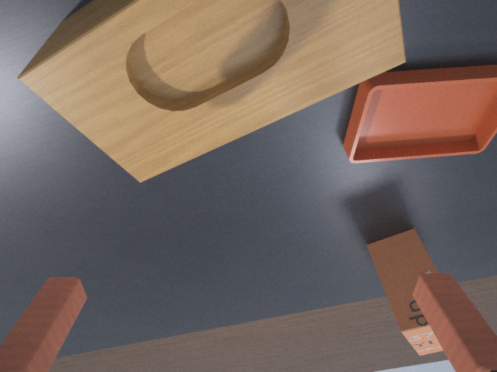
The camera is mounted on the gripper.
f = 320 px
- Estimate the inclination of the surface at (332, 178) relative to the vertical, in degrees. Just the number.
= 90
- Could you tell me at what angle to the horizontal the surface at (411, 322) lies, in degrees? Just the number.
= 90
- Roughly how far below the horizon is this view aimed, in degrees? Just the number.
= 42
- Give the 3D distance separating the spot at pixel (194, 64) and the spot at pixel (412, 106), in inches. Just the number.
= 5
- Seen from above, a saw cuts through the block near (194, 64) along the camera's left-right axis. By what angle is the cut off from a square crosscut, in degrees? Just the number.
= 68
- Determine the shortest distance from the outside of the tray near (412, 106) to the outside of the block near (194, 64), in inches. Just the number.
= 1
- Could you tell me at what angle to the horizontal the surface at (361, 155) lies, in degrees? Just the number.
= 90
